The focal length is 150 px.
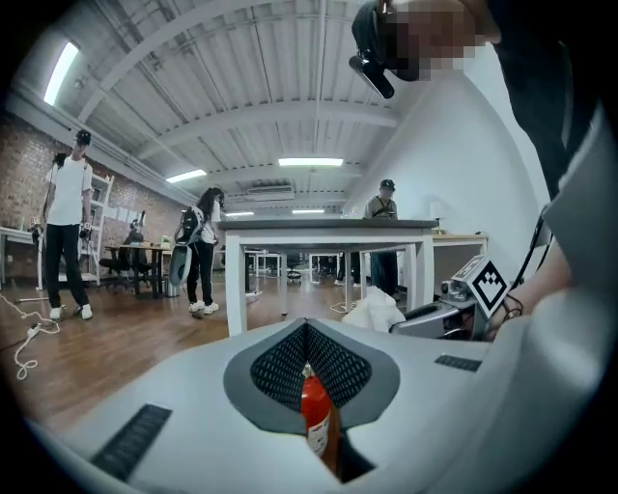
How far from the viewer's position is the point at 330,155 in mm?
2869

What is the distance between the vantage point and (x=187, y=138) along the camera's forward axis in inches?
63.84

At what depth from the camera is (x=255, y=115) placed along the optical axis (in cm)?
157.6

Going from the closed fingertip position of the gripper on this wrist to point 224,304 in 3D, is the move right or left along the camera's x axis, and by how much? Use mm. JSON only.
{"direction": "left", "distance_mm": 1050}

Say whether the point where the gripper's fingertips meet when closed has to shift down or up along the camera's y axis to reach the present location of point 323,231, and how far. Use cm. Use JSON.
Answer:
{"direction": "up", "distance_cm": 10.2}

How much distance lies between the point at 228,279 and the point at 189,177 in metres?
3.126

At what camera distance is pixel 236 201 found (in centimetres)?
413.0

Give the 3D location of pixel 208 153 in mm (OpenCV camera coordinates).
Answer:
(-2051, -1913, 2374)

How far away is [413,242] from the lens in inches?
18.51

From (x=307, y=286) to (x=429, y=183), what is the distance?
267.6 centimetres

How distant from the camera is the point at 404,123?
61.64 inches

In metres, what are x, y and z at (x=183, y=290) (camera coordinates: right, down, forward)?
(-2.088, 0.762, 1.979)

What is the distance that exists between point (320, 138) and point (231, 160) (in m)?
1.959

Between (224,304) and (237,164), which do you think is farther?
(237,164)

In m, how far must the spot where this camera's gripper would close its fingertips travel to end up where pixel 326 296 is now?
2.167

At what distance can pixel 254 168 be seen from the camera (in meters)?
3.093

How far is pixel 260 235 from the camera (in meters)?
0.458

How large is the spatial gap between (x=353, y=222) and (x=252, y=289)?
2421mm

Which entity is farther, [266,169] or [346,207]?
[346,207]

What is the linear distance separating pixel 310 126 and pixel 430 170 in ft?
6.453

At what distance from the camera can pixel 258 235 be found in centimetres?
45.8

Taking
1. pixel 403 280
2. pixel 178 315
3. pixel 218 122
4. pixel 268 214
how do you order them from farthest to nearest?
1. pixel 268 214
2. pixel 403 280
3. pixel 218 122
4. pixel 178 315

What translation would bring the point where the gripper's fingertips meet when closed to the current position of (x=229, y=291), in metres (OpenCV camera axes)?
(-0.265, 0.098, 0.326)

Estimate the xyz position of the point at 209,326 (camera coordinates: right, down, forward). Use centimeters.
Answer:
(-84.8, 69.8, 102.5)

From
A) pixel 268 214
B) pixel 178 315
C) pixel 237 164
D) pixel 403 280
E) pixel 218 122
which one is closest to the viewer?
pixel 178 315

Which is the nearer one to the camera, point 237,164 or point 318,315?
point 318,315

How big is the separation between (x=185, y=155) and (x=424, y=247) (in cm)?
396.8
